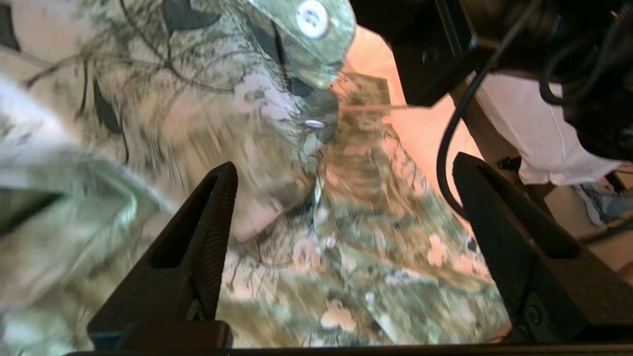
(1) I need to know which is nearer the camera, point x=450, y=287 or point x=369, y=43.
Solution: Point x=450, y=287
(2) I need to know which is nearer the camera, point x=435, y=308 or point x=368, y=40.
Solution: Point x=435, y=308
(3) Estimate the camera's range to point x=366, y=101. Report lengths in centimetres.
Solution: Around 49.1 cm
(4) Depth reading at point x=455, y=230? Report lengths in centimetres.
Solution: Around 49.3 cm
(5) what is distance of point x=496, y=317 to the camera
Report lengths in centimetres.
Solution: Around 47.4 cm
(6) Say how far point x=450, y=287 is from point x=369, y=43. Report lengths in centimetres.
Solution: Around 41.8 cm
